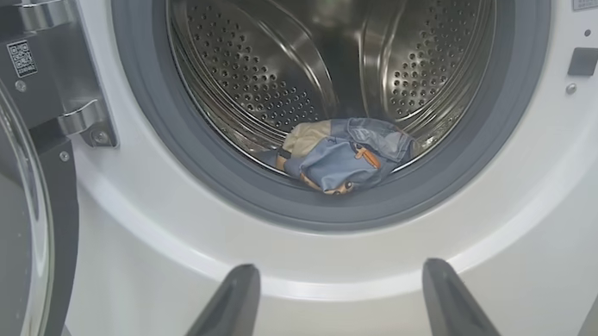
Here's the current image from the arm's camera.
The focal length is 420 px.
The actual distance between the spot at pixel (170, 148) and the spot at pixel (426, 182) is close to 23.3 centimetres.
The camera's distance to the spot at pixel (386, 267) comes out to 43.1 centimetres.
The spot at pixel (270, 124) is at a depth of 76.4 centimetres.
Relative to the camera, the spot at pixel (170, 148) sits at a depth of 39.0 centimetres.
Of the spot at pixel (146, 38) and the spot at pixel (505, 321), the one sitting further away is the spot at pixel (505, 321).
From the viewpoint of this photo, the spot at pixel (381, 254) is 42.6 centimetres away.
The range from the camera to the spot at pixel (426, 182) is 39.1 centimetres.
